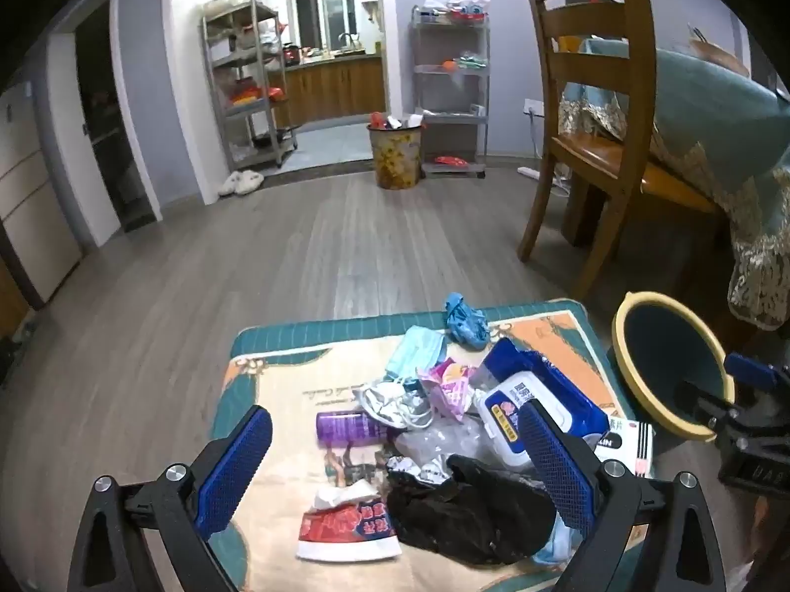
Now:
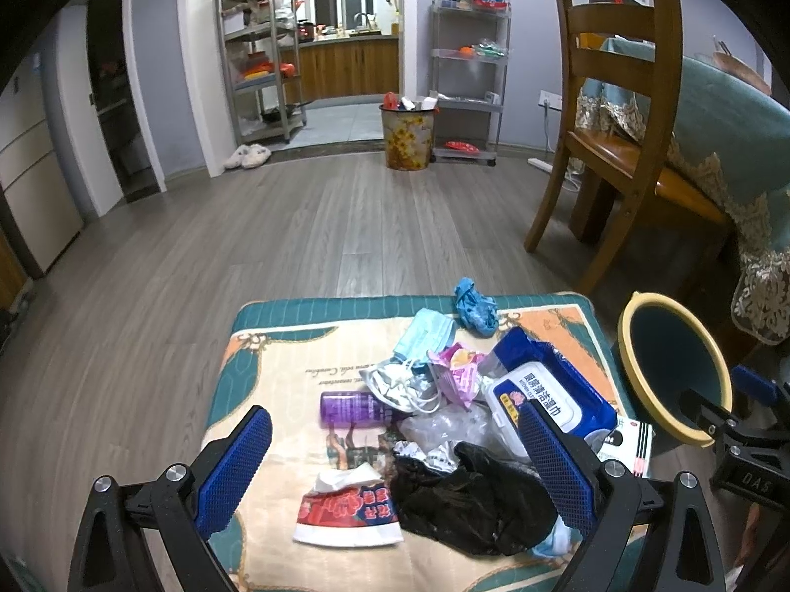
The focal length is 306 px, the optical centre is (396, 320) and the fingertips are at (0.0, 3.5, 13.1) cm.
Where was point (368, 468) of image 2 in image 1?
[364, 485]
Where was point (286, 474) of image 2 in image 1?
[287, 493]
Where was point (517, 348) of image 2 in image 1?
[506, 359]
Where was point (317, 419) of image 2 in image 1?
[315, 439]
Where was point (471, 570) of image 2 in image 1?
[473, 580]
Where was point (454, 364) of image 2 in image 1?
[446, 378]
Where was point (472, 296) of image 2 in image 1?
[461, 310]
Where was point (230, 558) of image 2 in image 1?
[236, 575]
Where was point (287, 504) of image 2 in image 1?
[289, 522]
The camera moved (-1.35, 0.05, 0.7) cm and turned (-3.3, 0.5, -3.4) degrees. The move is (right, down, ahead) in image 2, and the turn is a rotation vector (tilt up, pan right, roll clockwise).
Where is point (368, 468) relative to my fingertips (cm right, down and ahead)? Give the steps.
Match in image 1: (364, 485)
Lens distortion: too large to triangulate
Estimated depth ≈ 23.4 cm
Right of the camera ≈ -2.3 cm
Down from the camera ≈ 12.4 cm
From the fingertips = (right, down, depth) − fingertips = (-2.3, 12.4, 23.4) − (0.0, 3.5, 13.1) = (-2.3, 8.9, 10.3) cm
Between the fingers? no
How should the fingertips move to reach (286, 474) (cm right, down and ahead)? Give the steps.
Match in image 1: (287, 493)
Lens distortion: too large to triangulate
Estimated depth ≈ 25.7 cm
Right of the camera ≈ -10.7 cm
Down from the camera ≈ 14.9 cm
From the fingertips = (right, down, depth) − fingertips = (-10.7, 14.9, 25.7) − (0.0, 3.5, 13.1) = (-10.7, 11.4, 12.6) cm
Between the fingers? no
